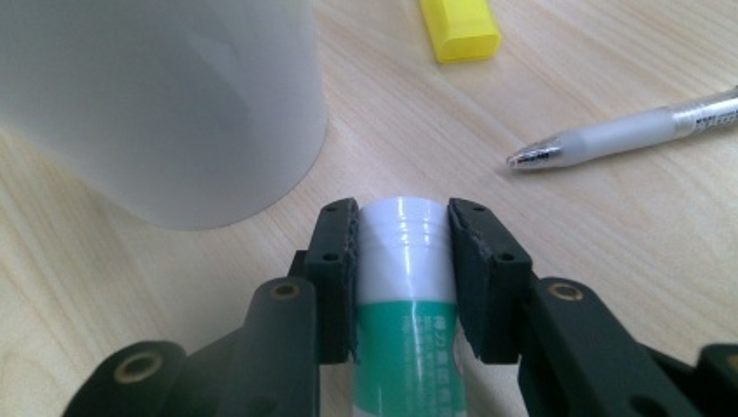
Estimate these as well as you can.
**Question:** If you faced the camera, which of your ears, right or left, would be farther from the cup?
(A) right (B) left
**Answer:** B

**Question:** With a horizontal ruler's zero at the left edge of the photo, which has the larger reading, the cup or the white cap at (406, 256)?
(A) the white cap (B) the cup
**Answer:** A

